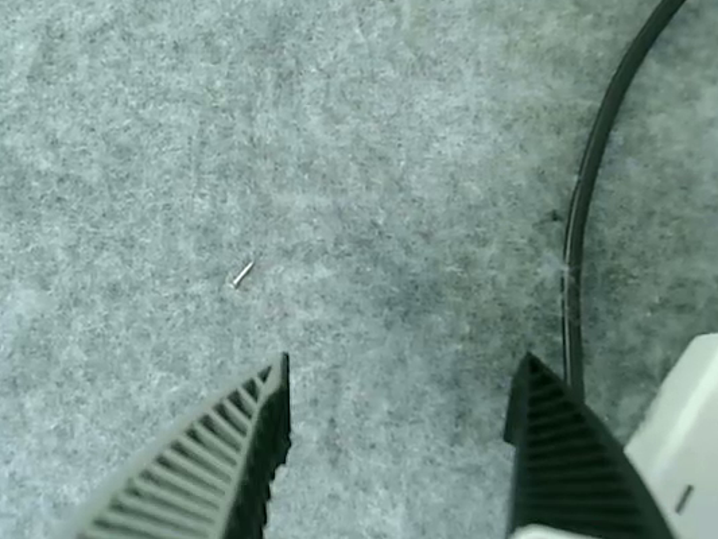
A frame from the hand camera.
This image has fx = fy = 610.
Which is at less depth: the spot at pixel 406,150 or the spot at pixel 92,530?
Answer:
The spot at pixel 92,530
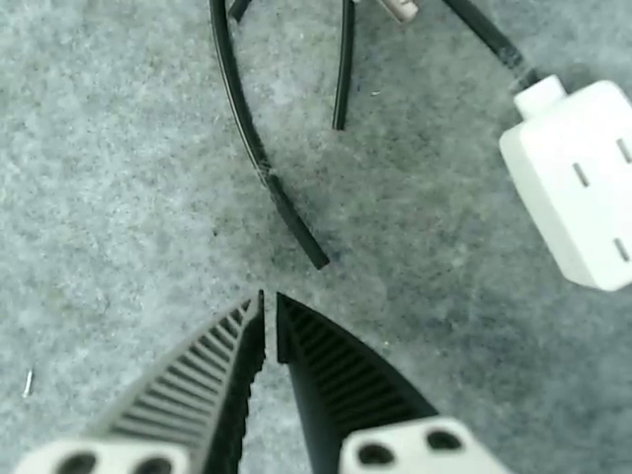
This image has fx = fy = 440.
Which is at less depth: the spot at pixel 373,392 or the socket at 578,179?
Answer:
The spot at pixel 373,392
